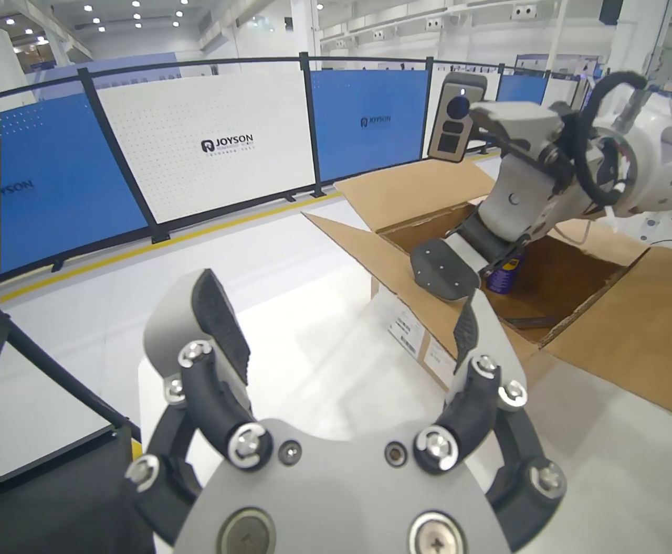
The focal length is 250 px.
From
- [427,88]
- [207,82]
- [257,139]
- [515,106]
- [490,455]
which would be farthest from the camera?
[427,88]

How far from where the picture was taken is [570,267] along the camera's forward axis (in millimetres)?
378

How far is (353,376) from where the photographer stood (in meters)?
0.362

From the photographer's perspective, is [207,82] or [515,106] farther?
[207,82]

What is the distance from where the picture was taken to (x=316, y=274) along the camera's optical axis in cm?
157.1

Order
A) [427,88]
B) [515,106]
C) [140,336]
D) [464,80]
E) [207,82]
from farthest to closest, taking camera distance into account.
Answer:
[427,88] > [207,82] > [140,336] > [464,80] > [515,106]

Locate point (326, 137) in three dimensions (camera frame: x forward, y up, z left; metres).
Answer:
(2.377, 1.346, 0.154)

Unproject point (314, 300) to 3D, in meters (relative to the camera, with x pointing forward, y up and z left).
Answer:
(0.483, -0.044, 0.053)

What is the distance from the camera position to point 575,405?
12.10 inches

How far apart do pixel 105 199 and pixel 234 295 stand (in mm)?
1307

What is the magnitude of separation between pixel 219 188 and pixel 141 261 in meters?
0.840

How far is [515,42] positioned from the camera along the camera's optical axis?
541.4 centimetres

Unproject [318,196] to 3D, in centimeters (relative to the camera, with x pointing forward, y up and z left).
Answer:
(256.7, 82.6, 24.8)

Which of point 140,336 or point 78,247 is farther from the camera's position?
point 78,247

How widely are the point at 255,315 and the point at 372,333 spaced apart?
21.4 cm

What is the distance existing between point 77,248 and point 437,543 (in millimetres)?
2668

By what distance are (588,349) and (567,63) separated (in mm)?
8599

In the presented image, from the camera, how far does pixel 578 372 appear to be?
0.340 meters

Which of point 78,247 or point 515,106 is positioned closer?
point 515,106

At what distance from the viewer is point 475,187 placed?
45.0 centimetres

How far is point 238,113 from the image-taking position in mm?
1908

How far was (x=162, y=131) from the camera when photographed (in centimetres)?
171.3

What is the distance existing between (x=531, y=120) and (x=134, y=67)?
2.370 m
